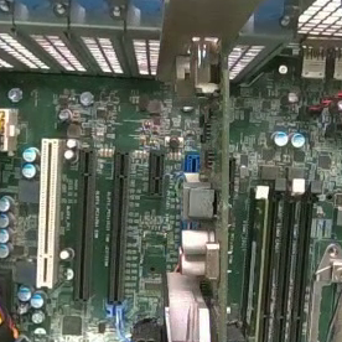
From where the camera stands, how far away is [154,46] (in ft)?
0.669

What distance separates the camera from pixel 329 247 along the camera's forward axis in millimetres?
294

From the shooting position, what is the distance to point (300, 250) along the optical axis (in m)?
0.291

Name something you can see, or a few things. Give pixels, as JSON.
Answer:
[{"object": "thin dark gpu card", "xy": [218, 202]}]

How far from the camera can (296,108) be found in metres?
0.292

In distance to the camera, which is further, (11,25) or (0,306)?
(0,306)

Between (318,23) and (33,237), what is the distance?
7.62 inches

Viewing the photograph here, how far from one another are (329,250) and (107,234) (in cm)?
13.4

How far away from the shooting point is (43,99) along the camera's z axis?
0.287m

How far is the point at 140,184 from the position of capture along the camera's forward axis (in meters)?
0.290

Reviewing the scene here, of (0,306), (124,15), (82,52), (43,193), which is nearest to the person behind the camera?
(124,15)

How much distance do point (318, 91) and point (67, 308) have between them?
198 millimetres

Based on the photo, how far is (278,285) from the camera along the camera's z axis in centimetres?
29.2

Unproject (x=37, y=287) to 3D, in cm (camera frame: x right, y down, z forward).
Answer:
(-8.0, 7.1, 28.9)

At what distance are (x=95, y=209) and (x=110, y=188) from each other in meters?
0.015

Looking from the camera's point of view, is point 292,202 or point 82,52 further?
point 292,202

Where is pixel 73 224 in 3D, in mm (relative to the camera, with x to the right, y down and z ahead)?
(-58, 32, 288)

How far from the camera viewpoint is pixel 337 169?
0.963 feet
